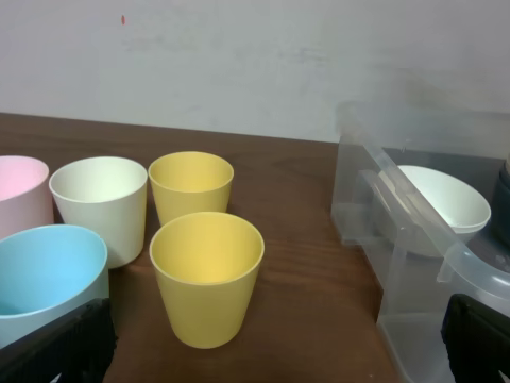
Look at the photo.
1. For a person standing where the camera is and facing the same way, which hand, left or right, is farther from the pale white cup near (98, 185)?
right
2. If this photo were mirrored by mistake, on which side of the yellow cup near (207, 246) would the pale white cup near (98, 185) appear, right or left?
right
